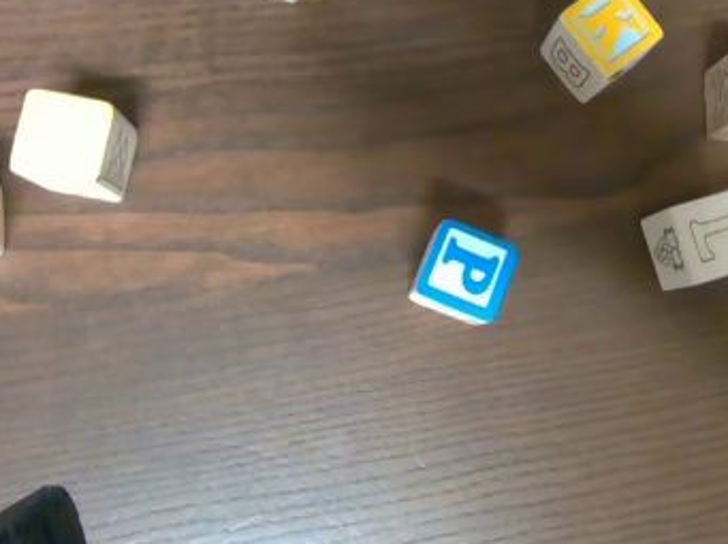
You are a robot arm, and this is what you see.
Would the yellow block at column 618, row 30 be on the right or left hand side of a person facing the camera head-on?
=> left
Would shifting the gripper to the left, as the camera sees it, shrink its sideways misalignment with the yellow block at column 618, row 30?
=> no
